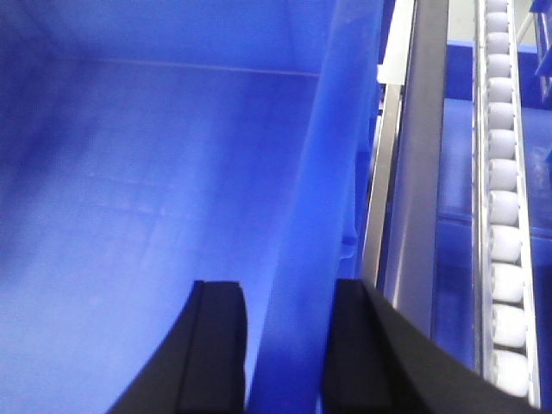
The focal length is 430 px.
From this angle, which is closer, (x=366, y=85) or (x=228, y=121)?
(x=366, y=85)

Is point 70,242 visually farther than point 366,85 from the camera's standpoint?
Yes

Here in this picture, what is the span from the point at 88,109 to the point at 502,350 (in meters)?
0.368

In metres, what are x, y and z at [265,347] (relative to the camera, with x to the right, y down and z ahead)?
(-0.002, 0.035, 0.097)

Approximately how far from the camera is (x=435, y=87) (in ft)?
1.329

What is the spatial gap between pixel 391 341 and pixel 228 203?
0.222 meters

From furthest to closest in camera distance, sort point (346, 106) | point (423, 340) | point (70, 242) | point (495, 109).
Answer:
1. point (495, 109)
2. point (70, 242)
3. point (346, 106)
4. point (423, 340)

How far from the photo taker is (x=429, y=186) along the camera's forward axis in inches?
13.63

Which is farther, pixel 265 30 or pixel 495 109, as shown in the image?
pixel 495 109

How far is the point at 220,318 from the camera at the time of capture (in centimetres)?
9.3

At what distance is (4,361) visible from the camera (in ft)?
0.862

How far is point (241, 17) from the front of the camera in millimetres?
293

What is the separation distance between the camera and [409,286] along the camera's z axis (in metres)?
0.299

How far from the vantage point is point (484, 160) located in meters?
0.416

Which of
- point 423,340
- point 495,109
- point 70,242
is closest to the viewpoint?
point 423,340

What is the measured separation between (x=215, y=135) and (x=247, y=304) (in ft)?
0.417

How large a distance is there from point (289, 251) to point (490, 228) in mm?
313

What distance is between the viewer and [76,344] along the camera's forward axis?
263 mm

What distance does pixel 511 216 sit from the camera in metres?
0.371

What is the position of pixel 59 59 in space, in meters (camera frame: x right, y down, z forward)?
(-0.189, -0.118, 0.379)

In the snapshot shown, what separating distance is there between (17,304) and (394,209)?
0.279 metres

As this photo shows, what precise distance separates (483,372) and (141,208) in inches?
10.46

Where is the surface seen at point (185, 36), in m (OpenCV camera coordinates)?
(-0.068, -0.117, 0.321)
